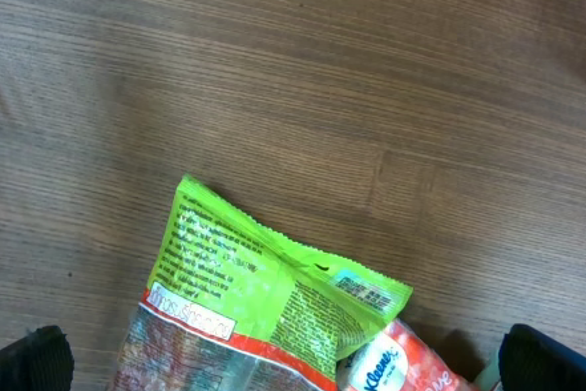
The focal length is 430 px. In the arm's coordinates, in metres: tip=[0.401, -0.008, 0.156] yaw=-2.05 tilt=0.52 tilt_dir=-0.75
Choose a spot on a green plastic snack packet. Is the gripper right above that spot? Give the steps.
Green plastic snack packet: at (262, 307)
Where the gripper would land: (248, 271)
Error right in the picture ≈ 0.007 m
Error up in the picture ≈ -0.019 m
Picture right, in the arm's axes = (cos(yaw), sin(yaw)) = (cos(-2.05), sin(-2.05)) = (-0.461, -0.887)
Picture up, in the arm's axes = (-sin(yaw), cos(yaw)) = (0.887, -0.461)
Move = error right × picture right + error up × picture up = 0.007 × (-0.461, -0.887) + (-0.019) × (0.887, -0.461) = (-0.020, 0.003) m
Goal = tip + move = (0.401, -0.008) + (-0.020, 0.003) = (0.381, -0.005) m
Length of the move = √((-0.020)² + 0.003²) = 0.02022 m
Lined up (within 0.02 m)? 0.02022 ≥ 0.02, so no
